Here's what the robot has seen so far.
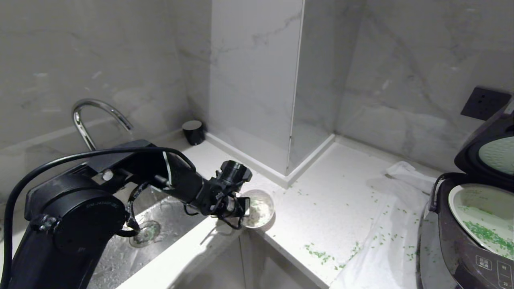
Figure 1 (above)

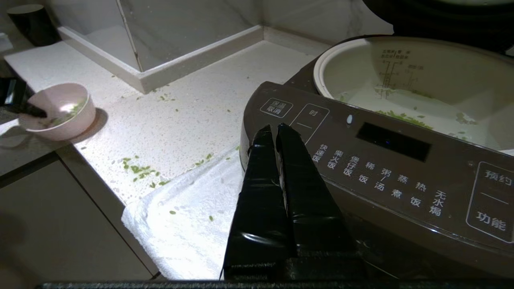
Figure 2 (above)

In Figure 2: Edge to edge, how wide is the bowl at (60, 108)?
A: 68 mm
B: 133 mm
B

